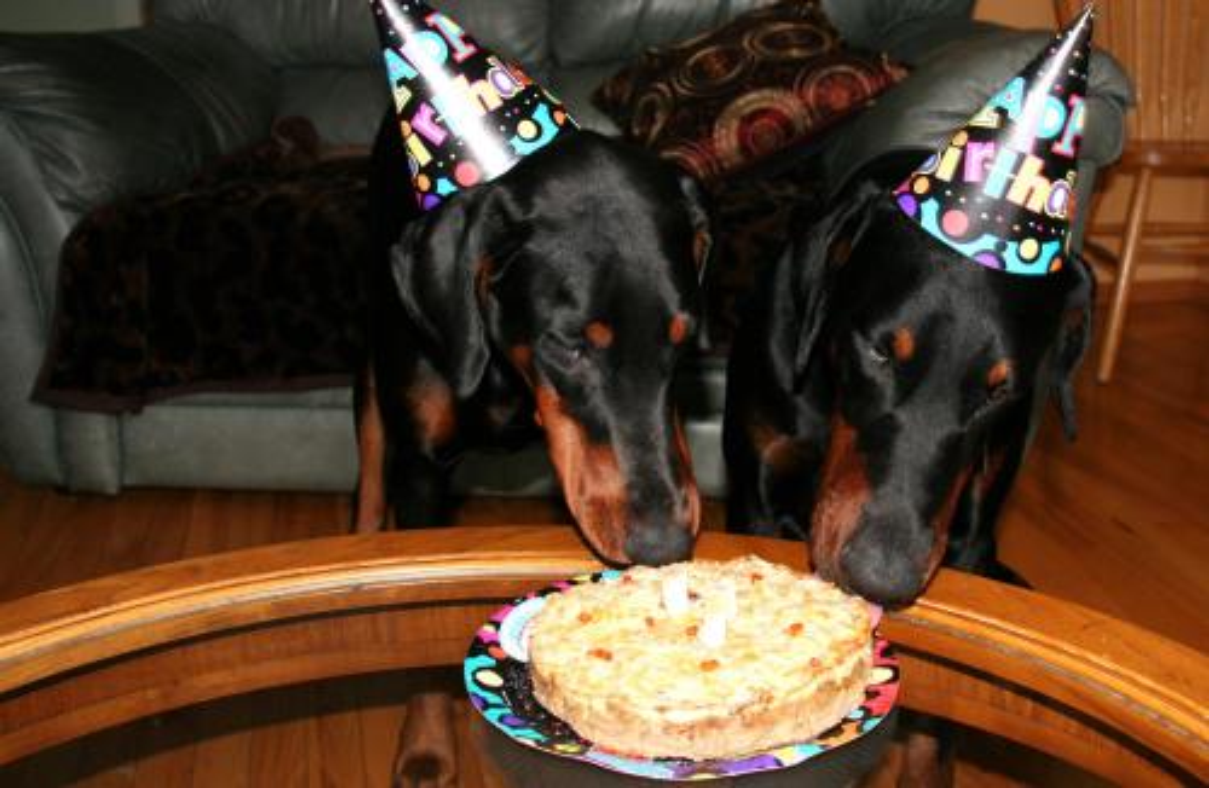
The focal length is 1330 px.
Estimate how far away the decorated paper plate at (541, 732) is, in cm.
81.2
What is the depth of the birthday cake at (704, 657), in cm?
81.8
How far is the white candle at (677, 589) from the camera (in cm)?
88.0
